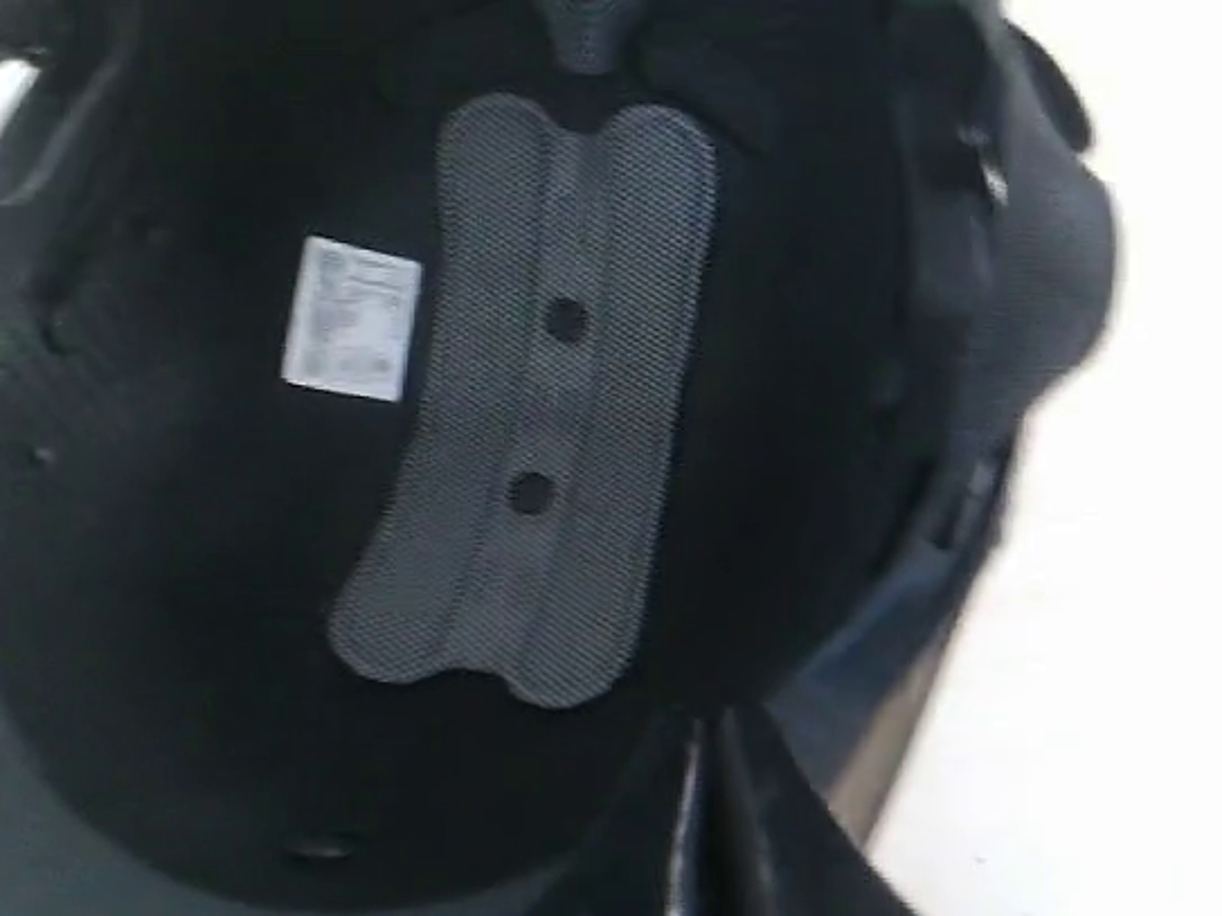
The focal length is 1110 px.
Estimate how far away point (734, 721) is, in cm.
11.3
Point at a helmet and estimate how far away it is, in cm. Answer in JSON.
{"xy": [538, 453], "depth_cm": 29.9}
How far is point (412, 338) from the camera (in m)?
0.31
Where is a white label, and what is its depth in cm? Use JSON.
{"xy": [352, 320], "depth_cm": 30.4}
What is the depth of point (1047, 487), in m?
0.31
